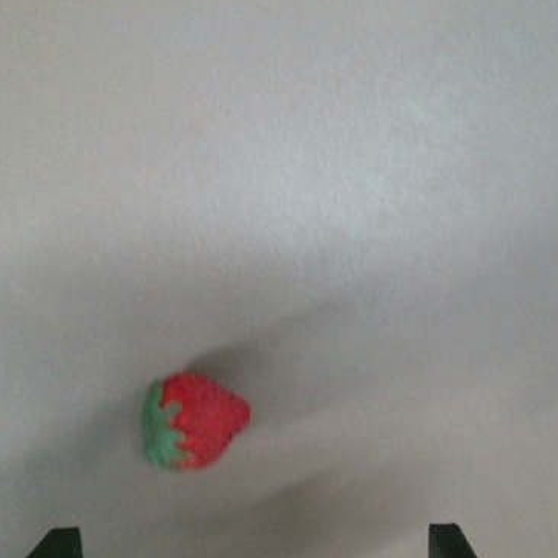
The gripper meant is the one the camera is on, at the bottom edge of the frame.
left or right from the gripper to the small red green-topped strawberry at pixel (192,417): Left.
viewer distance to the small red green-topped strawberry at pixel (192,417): 0.19 meters.
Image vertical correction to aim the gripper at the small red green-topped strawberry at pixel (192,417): Up.
